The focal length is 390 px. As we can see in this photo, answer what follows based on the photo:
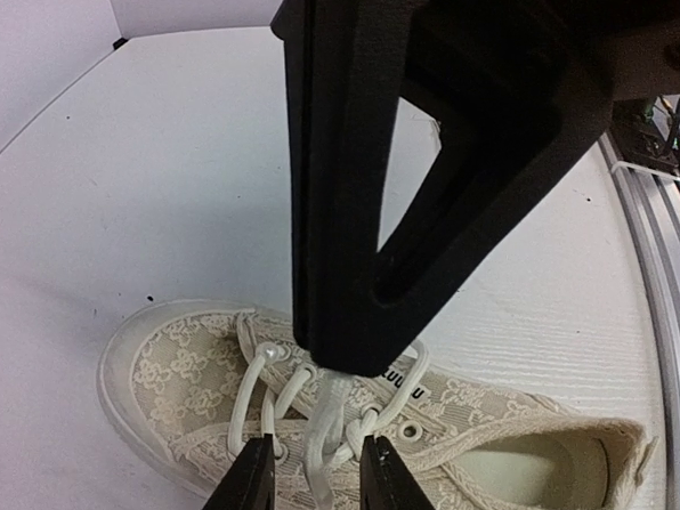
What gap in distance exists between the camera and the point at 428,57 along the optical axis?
0.066m

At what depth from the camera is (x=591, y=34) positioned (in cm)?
5.4

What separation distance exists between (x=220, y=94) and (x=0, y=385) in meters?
0.354

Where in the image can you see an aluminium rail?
(665, 283)

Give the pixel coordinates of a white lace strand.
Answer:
(334, 414)

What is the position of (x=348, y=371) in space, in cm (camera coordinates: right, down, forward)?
(0.2, 2.1, 6.8)

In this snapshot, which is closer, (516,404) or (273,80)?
(516,404)

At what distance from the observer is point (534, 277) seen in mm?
233

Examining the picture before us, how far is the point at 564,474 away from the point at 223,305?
170mm

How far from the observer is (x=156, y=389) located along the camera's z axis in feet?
0.488

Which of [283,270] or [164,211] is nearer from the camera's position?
[283,270]

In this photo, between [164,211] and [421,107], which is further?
[164,211]

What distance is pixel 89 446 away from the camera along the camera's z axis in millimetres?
170

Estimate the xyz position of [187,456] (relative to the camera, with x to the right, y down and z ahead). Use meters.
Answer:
(-0.058, 0.079, 0.129)

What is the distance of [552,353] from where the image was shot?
0.200m

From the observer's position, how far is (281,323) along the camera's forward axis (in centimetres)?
17.0

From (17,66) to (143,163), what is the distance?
0.400 m

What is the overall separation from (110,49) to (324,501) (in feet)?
2.754

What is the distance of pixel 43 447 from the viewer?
166 millimetres
